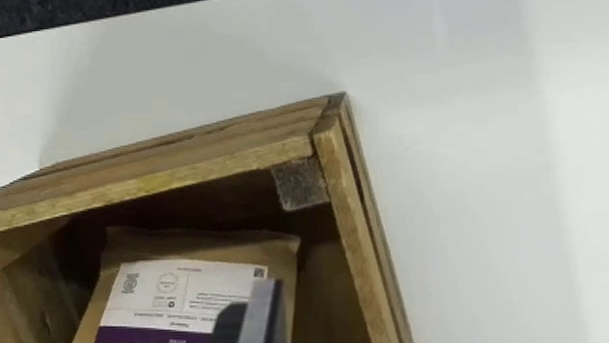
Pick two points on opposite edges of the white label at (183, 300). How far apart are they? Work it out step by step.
Actual size ≈ 4.4 cm
Opposite edges: (181, 330), (186, 259)
Size in the image = √((186 − 181)² + (330 − 259)²) = 71 px
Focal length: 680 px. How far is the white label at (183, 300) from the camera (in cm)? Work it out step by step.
Depth = focal length × actual size ÷ size in the image = 680 × 4.4 ÷ 71 = 42.1 cm
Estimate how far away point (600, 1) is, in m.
0.41
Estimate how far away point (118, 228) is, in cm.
43.9
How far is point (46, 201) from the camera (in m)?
0.32
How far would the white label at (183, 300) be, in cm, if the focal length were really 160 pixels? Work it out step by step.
Depth = focal length × actual size ÷ size in the image = 160 × 4.4 ÷ 71 = 9.9 cm
